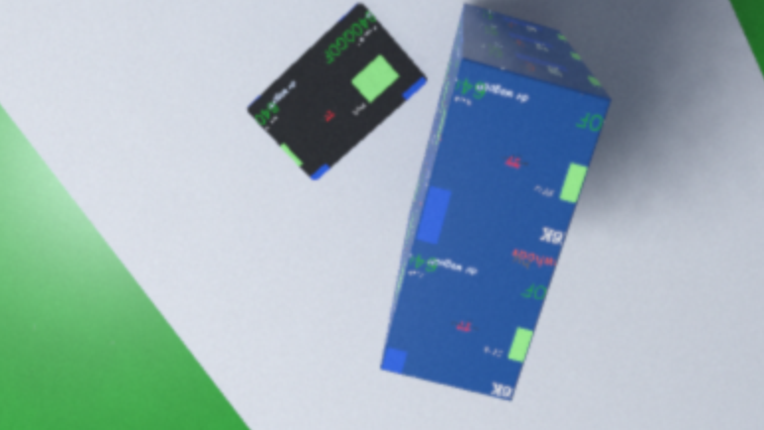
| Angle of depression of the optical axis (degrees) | 72 |
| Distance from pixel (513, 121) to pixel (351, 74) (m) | 0.21 |
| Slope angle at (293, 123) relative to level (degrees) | 0 |
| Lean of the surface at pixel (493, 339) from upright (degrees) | 90 |
